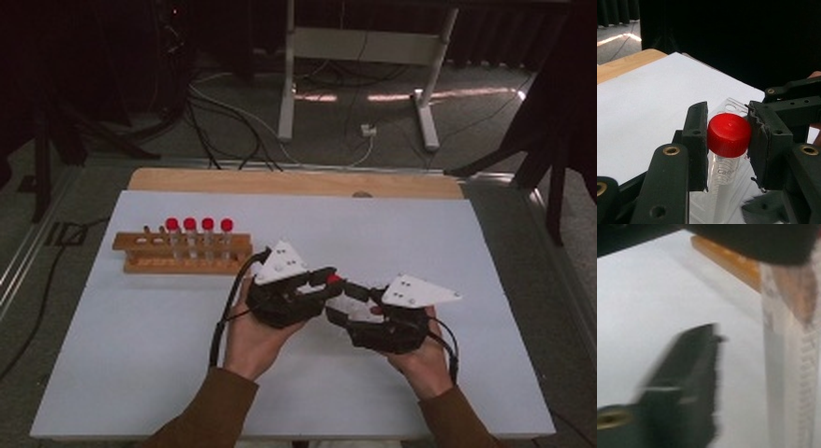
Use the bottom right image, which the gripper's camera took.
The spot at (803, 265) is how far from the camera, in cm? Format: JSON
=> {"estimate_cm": 7.4}
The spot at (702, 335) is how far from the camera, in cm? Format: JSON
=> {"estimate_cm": 10.0}
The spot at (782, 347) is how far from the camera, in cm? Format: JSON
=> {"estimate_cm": 9.8}
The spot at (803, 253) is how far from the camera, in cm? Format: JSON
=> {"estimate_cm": 7.1}
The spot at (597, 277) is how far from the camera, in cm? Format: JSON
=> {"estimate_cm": 47.8}
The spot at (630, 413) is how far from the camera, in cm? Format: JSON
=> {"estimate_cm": 7.4}
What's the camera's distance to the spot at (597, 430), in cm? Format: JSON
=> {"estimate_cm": 7.0}
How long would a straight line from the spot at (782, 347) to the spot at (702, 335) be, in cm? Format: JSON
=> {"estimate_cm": 2.2}
